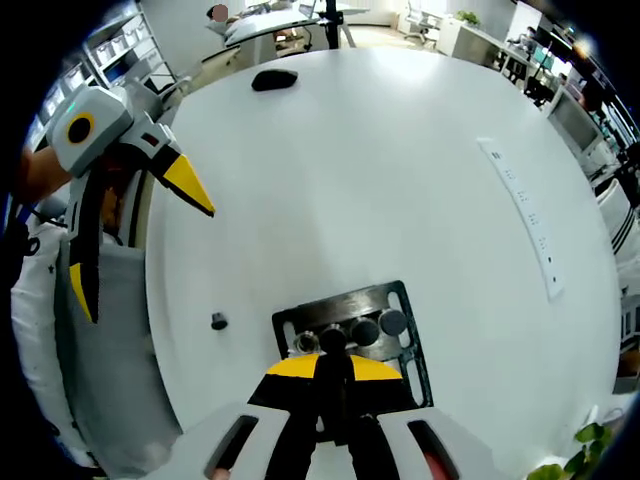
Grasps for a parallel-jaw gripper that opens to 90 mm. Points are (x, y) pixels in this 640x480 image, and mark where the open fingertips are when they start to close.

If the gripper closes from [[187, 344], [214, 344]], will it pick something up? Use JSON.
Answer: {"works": false, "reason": "misses"}

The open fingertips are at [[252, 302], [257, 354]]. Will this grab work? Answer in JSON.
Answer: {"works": false, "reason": "misses"}

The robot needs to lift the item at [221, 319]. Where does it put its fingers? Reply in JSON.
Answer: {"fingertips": [[206, 325], [237, 317]]}

